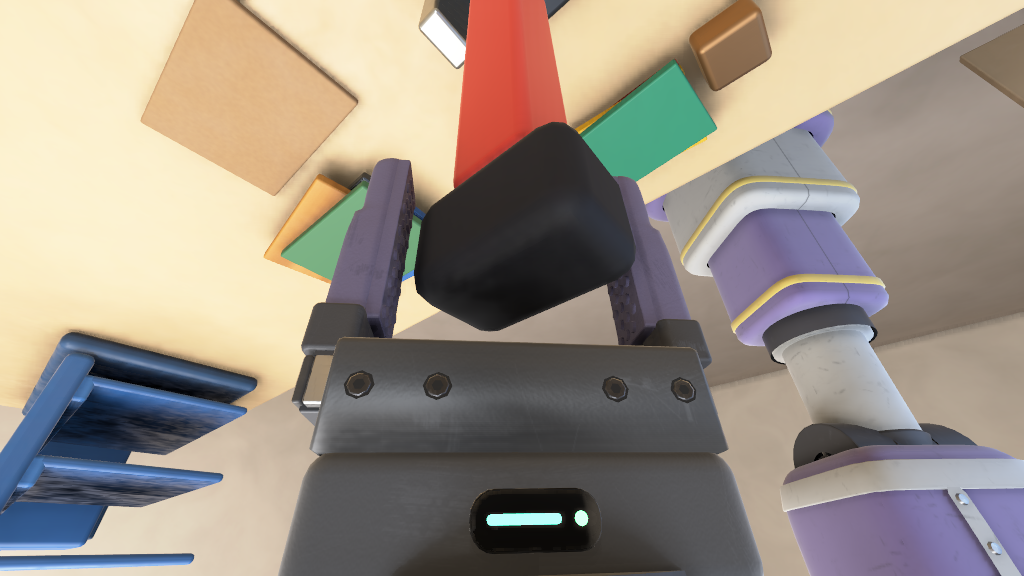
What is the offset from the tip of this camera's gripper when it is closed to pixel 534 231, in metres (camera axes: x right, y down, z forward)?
(0.006, 0.021, -0.044)

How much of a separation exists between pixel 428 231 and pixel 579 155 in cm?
4.5

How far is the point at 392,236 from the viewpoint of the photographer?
0.10 metres

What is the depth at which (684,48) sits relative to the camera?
1.140ft

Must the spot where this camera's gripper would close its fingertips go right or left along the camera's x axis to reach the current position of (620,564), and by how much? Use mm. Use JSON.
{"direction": "right", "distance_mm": 16}

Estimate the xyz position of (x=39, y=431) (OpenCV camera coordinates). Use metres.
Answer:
(-0.788, 0.239, 0.646)

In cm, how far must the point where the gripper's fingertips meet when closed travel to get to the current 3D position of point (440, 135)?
32.3

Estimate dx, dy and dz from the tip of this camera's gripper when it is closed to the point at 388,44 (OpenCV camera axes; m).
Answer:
(-0.107, -0.180, 0.212)

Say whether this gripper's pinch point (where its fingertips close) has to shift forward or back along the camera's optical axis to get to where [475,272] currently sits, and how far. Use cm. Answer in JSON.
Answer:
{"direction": "back", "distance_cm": 3.4}

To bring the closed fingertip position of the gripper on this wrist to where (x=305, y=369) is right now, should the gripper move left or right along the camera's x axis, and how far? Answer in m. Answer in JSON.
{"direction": "left", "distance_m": 0.038}

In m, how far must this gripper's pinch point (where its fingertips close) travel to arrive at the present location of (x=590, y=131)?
0.29

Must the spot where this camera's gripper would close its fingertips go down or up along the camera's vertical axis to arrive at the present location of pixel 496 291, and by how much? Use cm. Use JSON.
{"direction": "down", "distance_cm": 3.3}

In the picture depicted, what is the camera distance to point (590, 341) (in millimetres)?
2405

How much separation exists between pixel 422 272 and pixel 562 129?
0.161 feet

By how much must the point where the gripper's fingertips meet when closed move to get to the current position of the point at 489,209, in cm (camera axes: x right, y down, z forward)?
(-0.4, 1.4, -3.6)

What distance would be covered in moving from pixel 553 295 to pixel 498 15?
0.410 ft

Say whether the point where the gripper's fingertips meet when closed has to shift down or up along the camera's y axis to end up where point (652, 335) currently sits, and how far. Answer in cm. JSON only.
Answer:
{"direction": "down", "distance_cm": 4.4}

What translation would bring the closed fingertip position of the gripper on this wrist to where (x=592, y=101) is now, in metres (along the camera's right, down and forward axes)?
(0.081, -0.153, 0.260)

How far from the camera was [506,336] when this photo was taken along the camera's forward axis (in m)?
2.32

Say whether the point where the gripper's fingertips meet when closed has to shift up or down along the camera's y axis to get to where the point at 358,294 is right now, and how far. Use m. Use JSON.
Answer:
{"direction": "down", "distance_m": 0.034}
